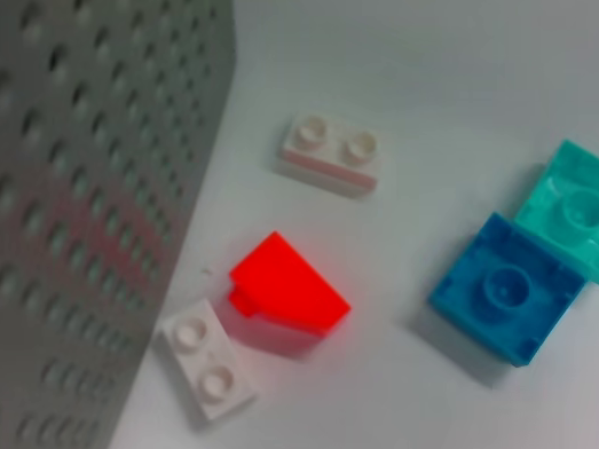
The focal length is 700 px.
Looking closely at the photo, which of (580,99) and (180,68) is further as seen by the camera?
(580,99)

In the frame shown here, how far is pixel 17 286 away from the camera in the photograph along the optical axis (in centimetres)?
10.4

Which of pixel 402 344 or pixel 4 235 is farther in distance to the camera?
pixel 402 344

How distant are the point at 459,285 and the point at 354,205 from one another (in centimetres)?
4.0

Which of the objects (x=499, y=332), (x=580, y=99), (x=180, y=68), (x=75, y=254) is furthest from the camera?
(x=580, y=99)

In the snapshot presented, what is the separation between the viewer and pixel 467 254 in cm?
20.7

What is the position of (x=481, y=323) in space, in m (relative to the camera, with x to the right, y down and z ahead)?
(0.051, 0.028, 0.202)

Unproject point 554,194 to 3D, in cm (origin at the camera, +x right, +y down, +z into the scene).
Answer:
(7.6, -0.9, 21.4)

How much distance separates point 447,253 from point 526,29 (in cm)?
8.3

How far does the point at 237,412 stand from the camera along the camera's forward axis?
0.202m

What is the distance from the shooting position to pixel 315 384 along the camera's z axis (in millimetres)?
204

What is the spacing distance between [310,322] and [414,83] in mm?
90

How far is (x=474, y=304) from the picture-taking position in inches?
8.03

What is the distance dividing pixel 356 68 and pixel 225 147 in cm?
5.2

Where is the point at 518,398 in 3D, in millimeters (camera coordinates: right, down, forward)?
(62, 49, 204)

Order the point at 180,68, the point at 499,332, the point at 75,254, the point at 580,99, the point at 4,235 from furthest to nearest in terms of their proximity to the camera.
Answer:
1. the point at 580,99
2. the point at 499,332
3. the point at 180,68
4. the point at 75,254
5. the point at 4,235

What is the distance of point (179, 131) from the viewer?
6.60 inches

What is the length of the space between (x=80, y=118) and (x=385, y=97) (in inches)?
5.47

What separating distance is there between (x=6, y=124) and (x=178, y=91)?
73 mm

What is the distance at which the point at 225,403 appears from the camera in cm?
19.3

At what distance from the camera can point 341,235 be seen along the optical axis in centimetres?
21.8

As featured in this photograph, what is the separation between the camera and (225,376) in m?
0.196

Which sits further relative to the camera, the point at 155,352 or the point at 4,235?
the point at 155,352
